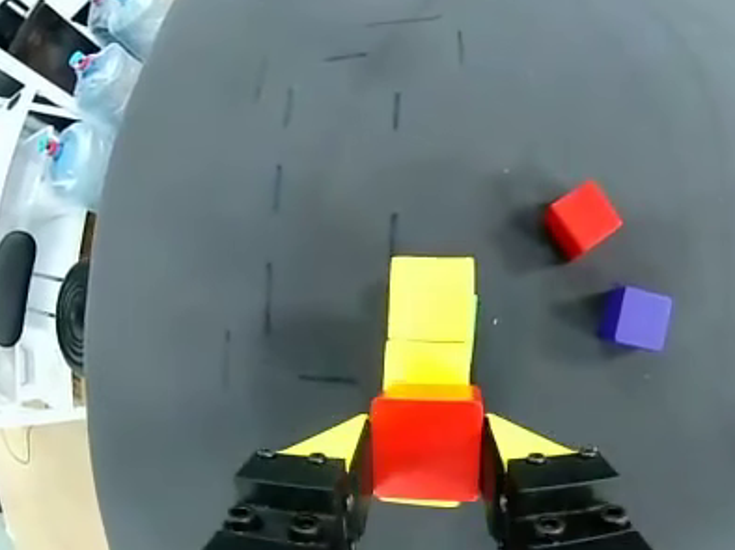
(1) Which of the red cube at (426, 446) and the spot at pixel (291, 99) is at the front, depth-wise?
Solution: the red cube at (426, 446)
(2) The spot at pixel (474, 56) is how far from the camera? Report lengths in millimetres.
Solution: 246mm
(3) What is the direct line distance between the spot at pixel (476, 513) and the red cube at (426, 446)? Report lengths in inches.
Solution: 5.7in
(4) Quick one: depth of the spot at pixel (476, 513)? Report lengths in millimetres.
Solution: 201mm
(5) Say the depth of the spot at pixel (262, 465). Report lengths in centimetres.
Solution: 8.8cm
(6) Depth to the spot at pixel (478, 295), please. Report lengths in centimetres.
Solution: 22.1cm
